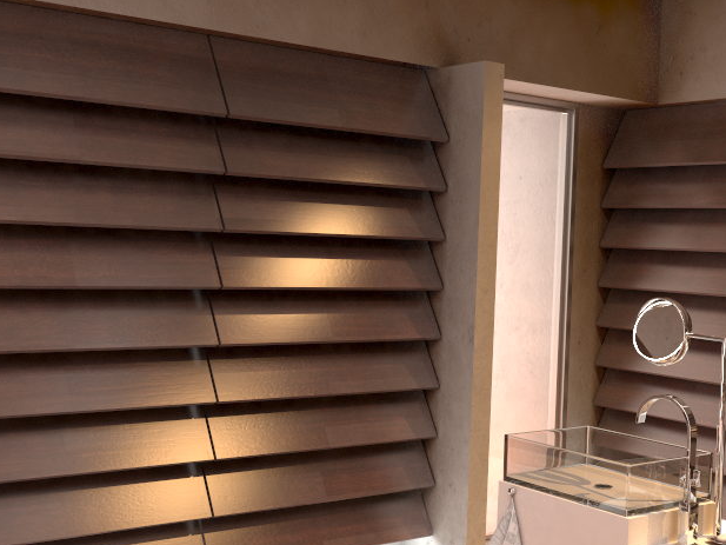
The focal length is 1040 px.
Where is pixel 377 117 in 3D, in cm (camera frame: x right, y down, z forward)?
(5, -57, 382)

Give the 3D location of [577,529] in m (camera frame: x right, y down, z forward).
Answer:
(0.53, 0.64, 2.64)

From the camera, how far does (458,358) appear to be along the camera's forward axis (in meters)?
3.97

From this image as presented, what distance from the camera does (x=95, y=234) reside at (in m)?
3.23

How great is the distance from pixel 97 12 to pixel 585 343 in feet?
9.43

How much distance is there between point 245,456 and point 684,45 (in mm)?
2791

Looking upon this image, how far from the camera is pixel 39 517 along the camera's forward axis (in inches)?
122

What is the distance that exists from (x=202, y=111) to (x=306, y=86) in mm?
486

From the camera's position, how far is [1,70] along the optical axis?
296 cm

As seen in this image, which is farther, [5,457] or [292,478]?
[292,478]

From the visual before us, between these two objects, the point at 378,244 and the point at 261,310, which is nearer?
the point at 261,310

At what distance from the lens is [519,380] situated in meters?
4.82

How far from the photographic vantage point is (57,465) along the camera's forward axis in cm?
312

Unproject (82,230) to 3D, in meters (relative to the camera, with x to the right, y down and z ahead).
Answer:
(-0.87, -0.13, 3.21)

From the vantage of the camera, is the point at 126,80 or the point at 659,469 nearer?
the point at 659,469

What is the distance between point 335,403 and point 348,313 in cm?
33

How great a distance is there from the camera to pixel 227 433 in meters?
3.51

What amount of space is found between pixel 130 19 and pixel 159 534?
5.50ft

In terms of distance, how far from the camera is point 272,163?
3.54 m

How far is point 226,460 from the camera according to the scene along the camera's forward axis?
3570 mm

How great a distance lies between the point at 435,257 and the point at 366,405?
64 cm

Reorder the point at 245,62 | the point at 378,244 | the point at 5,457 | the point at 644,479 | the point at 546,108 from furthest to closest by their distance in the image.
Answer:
1. the point at 546,108
2. the point at 378,244
3. the point at 245,62
4. the point at 5,457
5. the point at 644,479

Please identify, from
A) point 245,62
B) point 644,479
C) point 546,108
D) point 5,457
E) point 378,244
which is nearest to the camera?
point 644,479
